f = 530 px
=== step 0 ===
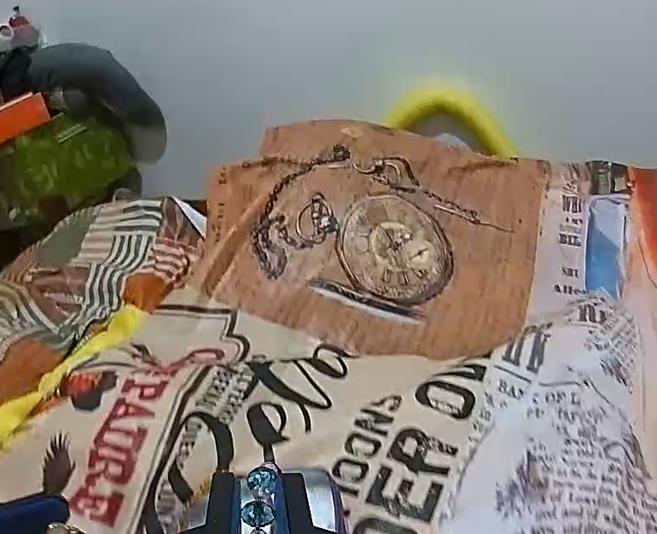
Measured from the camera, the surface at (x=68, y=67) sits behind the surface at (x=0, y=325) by 1.8 ft.
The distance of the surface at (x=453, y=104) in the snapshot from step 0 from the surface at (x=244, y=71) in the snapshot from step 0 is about 2.0 ft.
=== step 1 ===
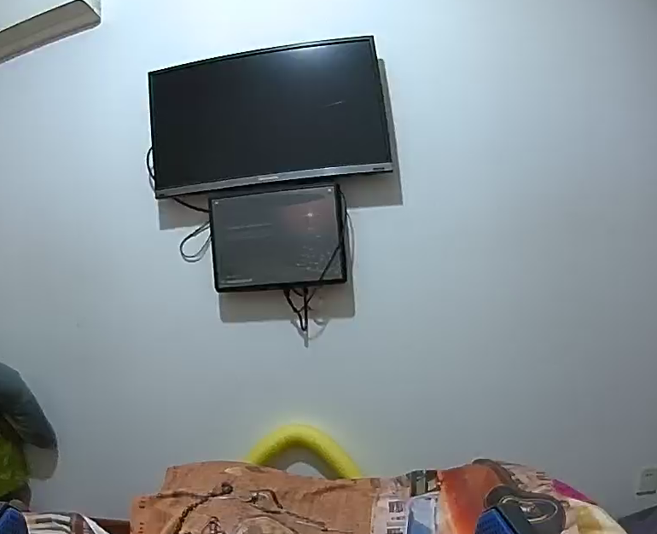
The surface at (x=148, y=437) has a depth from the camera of 5.4 ft.
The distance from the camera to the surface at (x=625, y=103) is 5.0 ft.
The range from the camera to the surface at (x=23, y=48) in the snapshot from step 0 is 4.3 ft.
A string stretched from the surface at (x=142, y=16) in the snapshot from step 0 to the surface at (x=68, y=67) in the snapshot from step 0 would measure 1.0 ft.
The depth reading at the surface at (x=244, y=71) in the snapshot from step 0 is 4.8 ft.
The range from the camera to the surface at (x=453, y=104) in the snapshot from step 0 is 4.2 ft.
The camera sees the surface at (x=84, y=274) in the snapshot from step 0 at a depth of 3.1 ft.
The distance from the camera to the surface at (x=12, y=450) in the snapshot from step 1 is 5.2 ft.
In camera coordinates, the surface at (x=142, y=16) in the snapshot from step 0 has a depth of 4.8 ft.
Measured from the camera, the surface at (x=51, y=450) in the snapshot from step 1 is 5.5 ft away.
